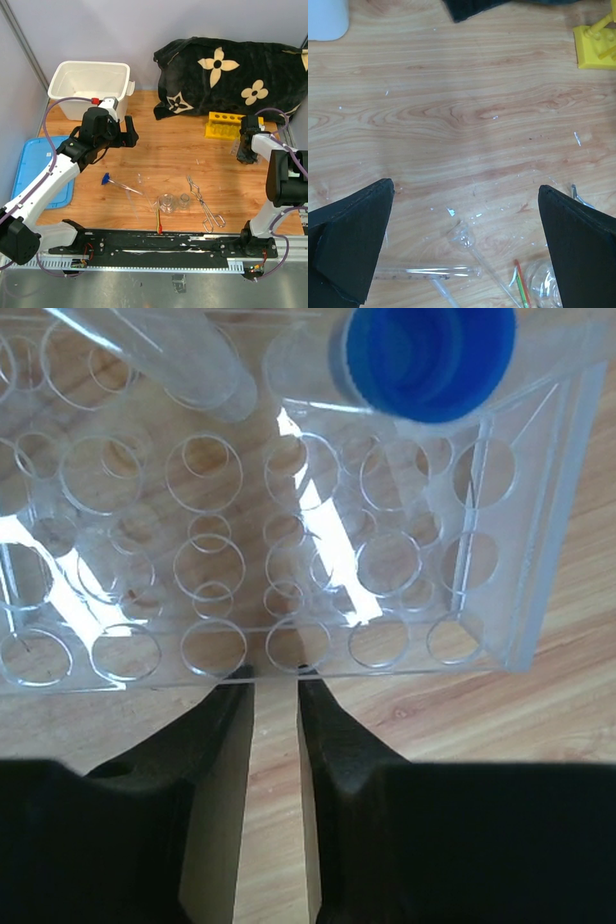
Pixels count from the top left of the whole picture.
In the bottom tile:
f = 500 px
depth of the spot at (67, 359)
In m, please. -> 0.11 m
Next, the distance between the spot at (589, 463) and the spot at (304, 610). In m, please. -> 0.09 m
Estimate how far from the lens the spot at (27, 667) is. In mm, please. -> 140 mm
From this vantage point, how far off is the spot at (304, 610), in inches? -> 6 in
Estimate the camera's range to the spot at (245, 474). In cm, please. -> 13 cm
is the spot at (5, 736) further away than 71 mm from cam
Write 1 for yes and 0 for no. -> 1
